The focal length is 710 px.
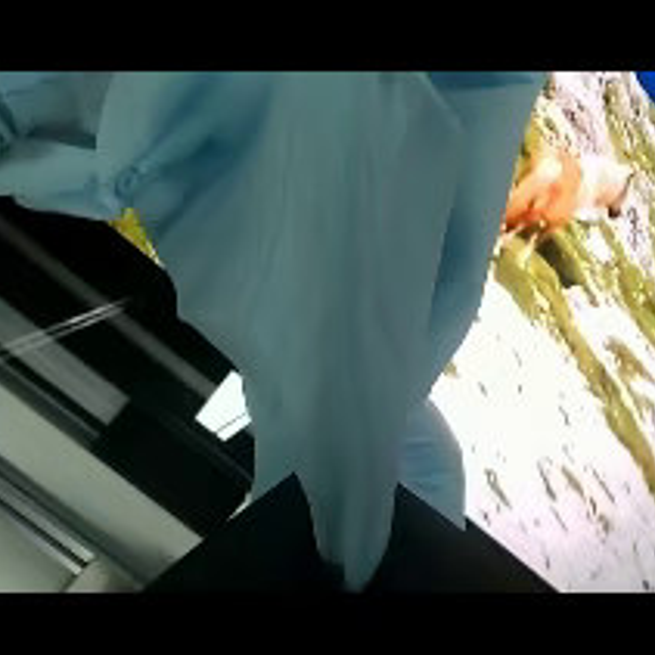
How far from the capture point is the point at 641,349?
47.6 centimetres

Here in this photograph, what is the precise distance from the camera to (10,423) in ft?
1.530

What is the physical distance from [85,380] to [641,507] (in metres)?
0.385

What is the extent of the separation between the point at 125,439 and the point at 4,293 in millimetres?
124

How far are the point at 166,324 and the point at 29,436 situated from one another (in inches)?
4.76

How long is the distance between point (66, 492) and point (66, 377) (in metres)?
0.080

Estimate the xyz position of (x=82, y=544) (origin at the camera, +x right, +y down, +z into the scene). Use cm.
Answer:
(-17.1, 15.2, 48.2)

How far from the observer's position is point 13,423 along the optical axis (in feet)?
1.530

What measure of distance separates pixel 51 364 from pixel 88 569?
0.147 metres

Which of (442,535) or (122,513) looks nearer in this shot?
(442,535)

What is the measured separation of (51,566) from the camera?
1.582 feet

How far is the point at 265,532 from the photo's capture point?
126mm

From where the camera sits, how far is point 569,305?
0.468 meters

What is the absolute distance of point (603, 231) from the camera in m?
0.465

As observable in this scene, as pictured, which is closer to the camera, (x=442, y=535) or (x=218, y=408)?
(x=442, y=535)

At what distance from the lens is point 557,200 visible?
458mm

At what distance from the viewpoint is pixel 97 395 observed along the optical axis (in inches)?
18.54

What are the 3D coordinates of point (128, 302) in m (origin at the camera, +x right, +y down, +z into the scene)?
(-0.130, -0.016, 0.463)

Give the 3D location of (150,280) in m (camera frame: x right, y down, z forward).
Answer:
(-0.115, -0.030, 0.462)

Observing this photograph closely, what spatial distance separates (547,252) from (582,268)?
0.025 m

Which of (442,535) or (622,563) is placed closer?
(442,535)
